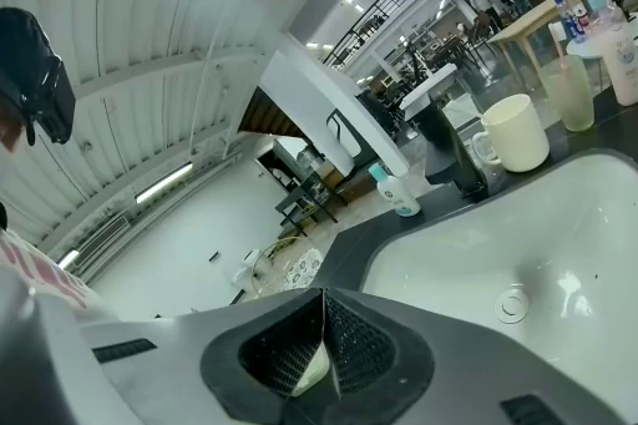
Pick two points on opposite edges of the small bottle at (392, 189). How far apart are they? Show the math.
Physical span: about 12.7 cm
Endpoints: (373, 164), (412, 215)
Span in the image = sqrt((412 - 373)^2 + (215 - 164)^2) = 64 px
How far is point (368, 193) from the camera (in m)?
2.806
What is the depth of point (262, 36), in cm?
205.9
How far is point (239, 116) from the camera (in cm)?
328.9
